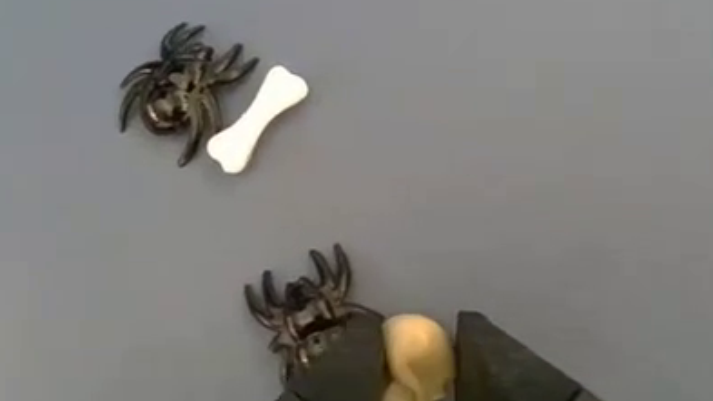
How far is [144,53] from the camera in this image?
13.8 cm

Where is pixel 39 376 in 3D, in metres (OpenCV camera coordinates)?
(-0.068, 0.037, 0.120)

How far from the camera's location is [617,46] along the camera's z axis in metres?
0.125

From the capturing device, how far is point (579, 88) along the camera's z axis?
123 millimetres

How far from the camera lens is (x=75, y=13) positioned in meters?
0.143

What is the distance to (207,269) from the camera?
0.122m

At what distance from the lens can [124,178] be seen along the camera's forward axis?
0.426 feet

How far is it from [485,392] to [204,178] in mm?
78

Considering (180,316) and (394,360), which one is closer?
(394,360)

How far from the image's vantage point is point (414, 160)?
123mm

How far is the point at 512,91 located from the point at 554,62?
0.011 m

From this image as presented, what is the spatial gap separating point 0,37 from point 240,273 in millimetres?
87

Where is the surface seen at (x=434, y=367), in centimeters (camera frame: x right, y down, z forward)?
(1.3, 2.9, 10.0)

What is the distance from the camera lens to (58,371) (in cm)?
12.0

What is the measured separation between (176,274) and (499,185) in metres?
0.069

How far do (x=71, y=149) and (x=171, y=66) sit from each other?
0.098 ft

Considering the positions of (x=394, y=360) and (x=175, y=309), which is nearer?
(x=394, y=360)

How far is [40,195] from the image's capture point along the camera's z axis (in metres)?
0.131

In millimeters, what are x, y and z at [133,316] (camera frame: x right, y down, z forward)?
(-47, 25, 121)

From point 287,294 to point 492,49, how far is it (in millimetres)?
67
